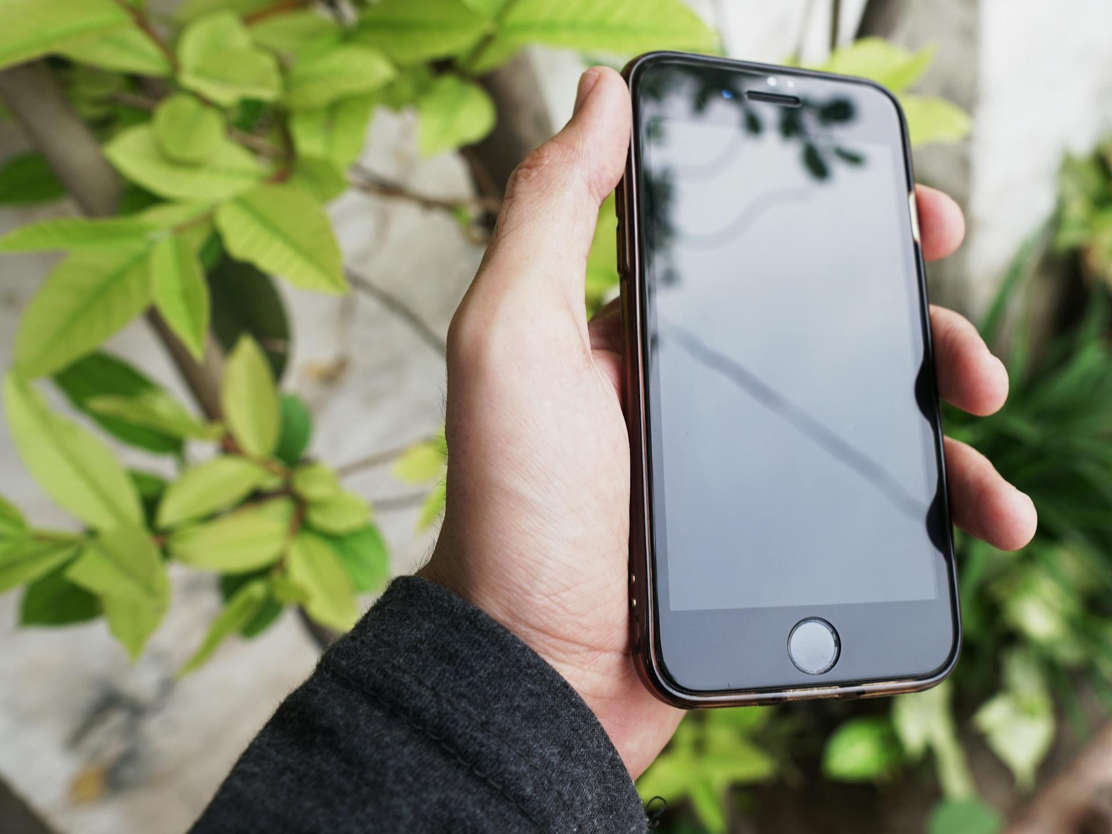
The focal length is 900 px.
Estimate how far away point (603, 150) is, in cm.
17.7
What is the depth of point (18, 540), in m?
0.190
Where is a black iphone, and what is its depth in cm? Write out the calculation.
Location: (778, 390)
Edge pixels: (750, 66), (804, 697)
Span in the image = √((804 - 750)² + (697 - 66)²) = 633 px
Physical span ≈ 13.8 cm
Distance from the camera = focal length · physical span / span in the image = 900 · 13.8 / 633 = 19.6 cm
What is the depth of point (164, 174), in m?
0.174
